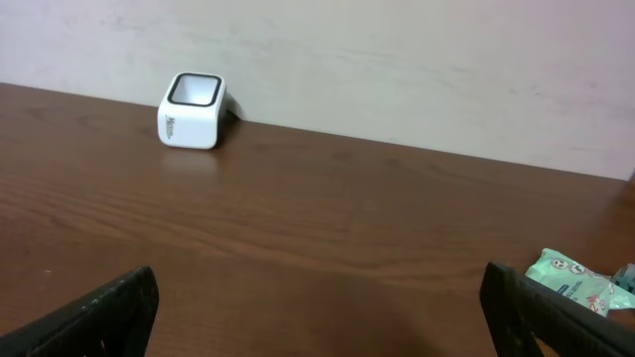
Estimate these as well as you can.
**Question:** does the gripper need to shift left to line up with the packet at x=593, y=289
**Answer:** No.

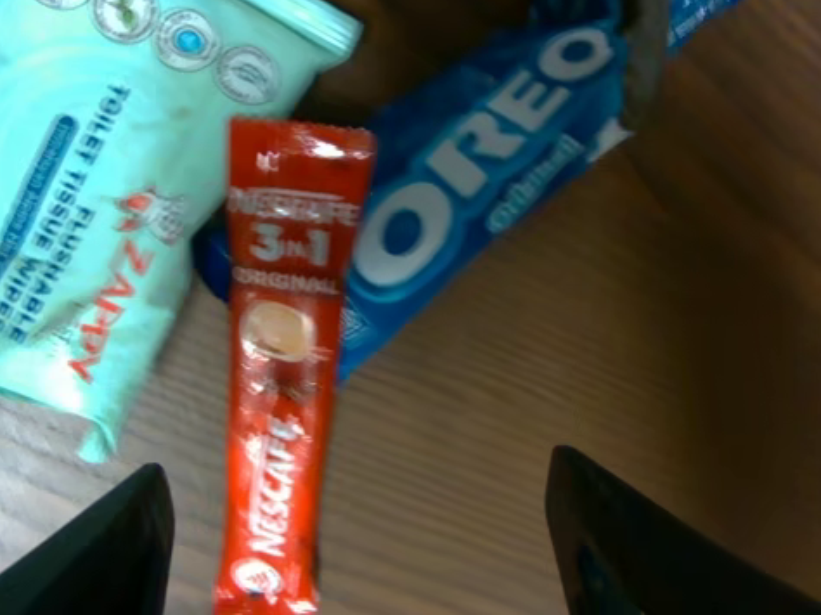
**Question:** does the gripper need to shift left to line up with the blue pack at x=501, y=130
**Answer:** No.

